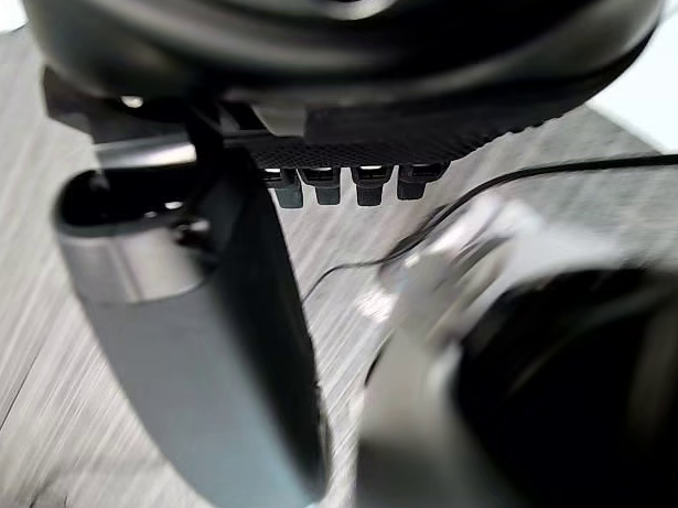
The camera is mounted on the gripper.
- At what distance from the camera does the spot at <28, 347> appear?
Options: 0.714 m | 0.426 m
- 0.714 m
- Which is nearer to us in this shot, the spot at <366, 310> or the spot at <4, 341>?
Options: the spot at <4, 341> | the spot at <366, 310>
- the spot at <366, 310>
- I want to know how far the spot at <22, 272> is from the camera.
Options: 1.915 m | 1.162 m | 0.428 m | 0.705 m
- 0.705 m
- Tell me the distance between the spot at <0, 183> and the spot at <319, 498>.
Options: 0.577 m | 0.963 m
- 0.963 m
- Check whether the distance from the camera to the spot at <319, 498> exceeds 0.03 m.
Options: No | Yes
- Yes
- How far does the spot at <164, 152> lie from the point of view of this shot?
Options: 0.049 m | 0.093 m | 0.176 m
- 0.049 m
